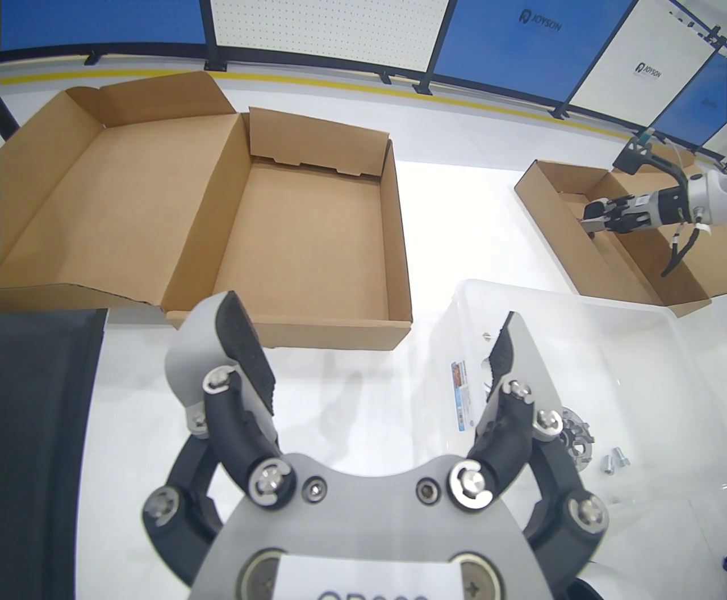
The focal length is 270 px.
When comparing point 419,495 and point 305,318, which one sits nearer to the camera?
point 419,495

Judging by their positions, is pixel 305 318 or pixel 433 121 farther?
pixel 433 121

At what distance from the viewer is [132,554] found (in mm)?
192

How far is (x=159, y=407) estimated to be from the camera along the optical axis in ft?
0.810

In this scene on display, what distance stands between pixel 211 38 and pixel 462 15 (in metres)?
1.365

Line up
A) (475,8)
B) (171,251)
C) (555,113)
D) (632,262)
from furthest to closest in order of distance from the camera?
(555,113) > (475,8) > (632,262) > (171,251)

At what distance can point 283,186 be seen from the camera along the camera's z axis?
1.359 feet

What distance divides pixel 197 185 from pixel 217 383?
0.305 m

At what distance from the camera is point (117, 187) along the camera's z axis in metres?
0.307

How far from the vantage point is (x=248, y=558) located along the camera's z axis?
5.1cm

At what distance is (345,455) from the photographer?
0.841 feet

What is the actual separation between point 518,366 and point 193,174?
14.64 inches

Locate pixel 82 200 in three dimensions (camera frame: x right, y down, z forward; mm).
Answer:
(-324, -120, 299)

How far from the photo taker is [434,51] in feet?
5.009

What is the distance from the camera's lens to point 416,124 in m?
1.541

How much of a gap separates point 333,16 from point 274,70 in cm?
44.7

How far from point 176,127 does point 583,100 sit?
2853mm

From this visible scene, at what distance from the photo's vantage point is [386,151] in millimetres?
413

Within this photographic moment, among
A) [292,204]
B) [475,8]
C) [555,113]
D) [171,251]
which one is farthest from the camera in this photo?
[555,113]

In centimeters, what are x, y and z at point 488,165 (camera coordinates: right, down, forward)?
(73.2, -75.7, 147.9)

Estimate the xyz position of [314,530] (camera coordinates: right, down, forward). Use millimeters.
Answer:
(-9, 48, 55)

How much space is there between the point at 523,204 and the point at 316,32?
1617 mm

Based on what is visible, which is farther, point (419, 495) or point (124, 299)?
point (124, 299)
